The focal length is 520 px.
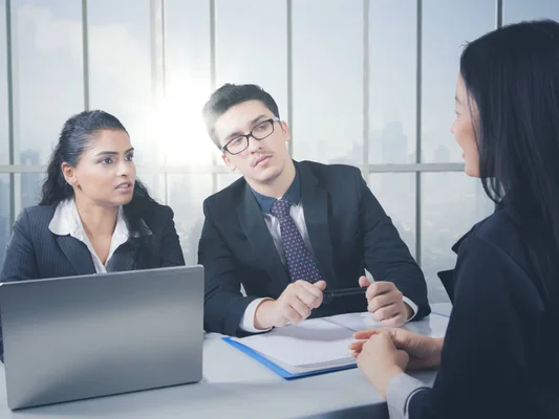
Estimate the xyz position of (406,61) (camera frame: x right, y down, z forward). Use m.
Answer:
(0.82, -0.95, 3.32)

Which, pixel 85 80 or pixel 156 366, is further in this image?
pixel 85 80

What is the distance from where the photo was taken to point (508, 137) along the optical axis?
33.3 inches

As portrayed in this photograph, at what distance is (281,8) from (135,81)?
0.98 meters

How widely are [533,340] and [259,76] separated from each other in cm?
266

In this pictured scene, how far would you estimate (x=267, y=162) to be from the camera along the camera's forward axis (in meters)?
2.16

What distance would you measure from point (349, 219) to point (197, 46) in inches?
62.4

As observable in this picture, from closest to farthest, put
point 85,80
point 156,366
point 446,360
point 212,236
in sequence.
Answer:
point 446,360 → point 156,366 → point 212,236 → point 85,80

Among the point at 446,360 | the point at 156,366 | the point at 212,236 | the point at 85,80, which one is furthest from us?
the point at 85,80

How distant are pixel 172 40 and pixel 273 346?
2.31 meters

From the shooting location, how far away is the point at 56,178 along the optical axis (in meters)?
2.19

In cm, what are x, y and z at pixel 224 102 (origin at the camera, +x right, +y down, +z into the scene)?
(-23, -46, 220)

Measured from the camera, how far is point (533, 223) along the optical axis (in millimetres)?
806

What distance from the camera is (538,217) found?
2.66ft

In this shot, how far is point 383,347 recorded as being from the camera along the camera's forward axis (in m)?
1.11

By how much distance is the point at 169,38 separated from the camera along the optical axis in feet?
10.1

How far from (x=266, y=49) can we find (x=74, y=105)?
1.19 meters

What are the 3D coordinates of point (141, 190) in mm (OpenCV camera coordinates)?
(-607, -85, 2286)

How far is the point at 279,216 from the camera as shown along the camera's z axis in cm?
213

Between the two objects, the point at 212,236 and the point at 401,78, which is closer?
the point at 212,236

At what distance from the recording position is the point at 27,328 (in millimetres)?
937

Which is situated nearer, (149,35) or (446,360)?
(446,360)

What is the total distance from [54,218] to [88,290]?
45.9 inches
